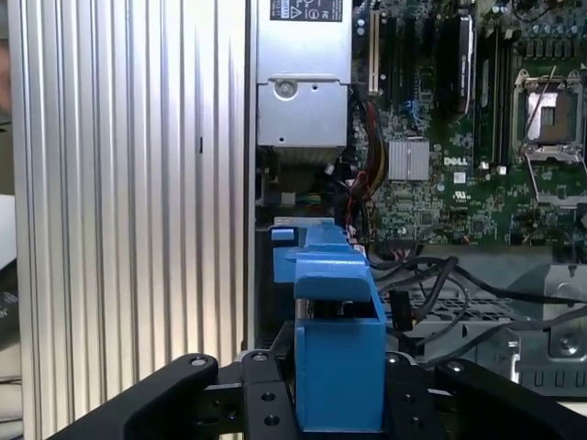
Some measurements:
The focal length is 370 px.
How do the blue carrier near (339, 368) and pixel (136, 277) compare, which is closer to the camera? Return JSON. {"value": "blue carrier near (339, 368)"}
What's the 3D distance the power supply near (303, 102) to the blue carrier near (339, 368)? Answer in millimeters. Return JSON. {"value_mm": 196}
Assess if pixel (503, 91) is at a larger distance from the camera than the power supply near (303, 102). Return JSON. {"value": true}
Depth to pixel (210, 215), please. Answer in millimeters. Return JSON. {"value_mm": 419}
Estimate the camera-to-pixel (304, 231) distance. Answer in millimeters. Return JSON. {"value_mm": 265}
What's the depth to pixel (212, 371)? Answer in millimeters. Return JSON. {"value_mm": 110}
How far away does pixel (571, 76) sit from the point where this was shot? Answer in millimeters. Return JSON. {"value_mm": 391}
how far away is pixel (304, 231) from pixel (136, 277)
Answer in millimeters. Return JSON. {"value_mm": 252}
